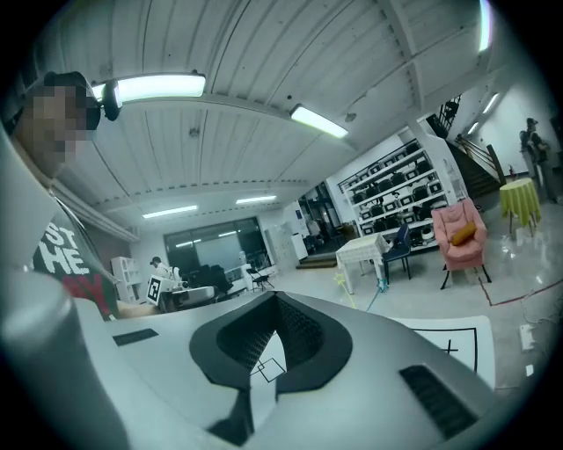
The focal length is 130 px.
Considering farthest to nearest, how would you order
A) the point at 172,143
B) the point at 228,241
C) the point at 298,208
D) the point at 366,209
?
the point at 298,208 > the point at 228,241 > the point at 366,209 > the point at 172,143

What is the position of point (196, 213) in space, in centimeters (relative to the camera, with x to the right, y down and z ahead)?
(-270.7, -42.1, 392.1)

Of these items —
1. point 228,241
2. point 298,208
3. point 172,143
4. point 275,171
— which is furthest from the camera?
point 298,208

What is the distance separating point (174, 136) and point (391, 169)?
12.760 ft

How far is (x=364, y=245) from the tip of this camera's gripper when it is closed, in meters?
1.994

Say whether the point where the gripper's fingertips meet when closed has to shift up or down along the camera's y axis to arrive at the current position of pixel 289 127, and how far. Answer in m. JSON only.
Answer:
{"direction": "up", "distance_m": 1.706}

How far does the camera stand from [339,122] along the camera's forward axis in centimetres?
197.8

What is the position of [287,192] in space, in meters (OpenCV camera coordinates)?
(0.255, -1.167, 4.474)

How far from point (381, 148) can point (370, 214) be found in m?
6.141

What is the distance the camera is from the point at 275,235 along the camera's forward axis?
5123 millimetres

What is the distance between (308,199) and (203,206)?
4873mm

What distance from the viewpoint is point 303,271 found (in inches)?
176.80

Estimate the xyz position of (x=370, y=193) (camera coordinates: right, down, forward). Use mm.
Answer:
(2115, -750, 2701)

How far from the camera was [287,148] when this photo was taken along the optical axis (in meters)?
2.459

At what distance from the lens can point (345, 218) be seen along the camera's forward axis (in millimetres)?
7188

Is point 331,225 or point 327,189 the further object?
point 327,189

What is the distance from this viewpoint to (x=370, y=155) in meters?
6.263

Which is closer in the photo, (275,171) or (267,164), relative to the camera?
(267,164)

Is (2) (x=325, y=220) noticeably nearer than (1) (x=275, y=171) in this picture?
No

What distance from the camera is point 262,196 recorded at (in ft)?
12.338

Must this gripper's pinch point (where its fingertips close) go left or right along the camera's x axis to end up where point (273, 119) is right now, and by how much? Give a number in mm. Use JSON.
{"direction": "left", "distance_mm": 77}

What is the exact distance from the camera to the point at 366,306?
1465 millimetres

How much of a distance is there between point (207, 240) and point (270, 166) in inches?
132.71

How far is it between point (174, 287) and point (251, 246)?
16.452 ft

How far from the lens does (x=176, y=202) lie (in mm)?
2850

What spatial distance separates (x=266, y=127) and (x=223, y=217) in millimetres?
3690

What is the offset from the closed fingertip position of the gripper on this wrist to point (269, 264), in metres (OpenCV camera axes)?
(-0.408, 1.508, 5.205)
